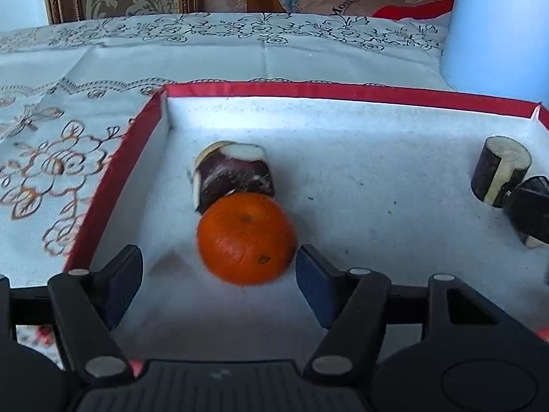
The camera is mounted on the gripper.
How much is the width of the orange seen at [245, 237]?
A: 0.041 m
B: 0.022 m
A

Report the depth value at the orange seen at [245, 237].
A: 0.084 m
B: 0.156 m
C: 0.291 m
B

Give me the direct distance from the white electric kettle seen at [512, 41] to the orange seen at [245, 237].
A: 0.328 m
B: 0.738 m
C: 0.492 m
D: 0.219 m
A

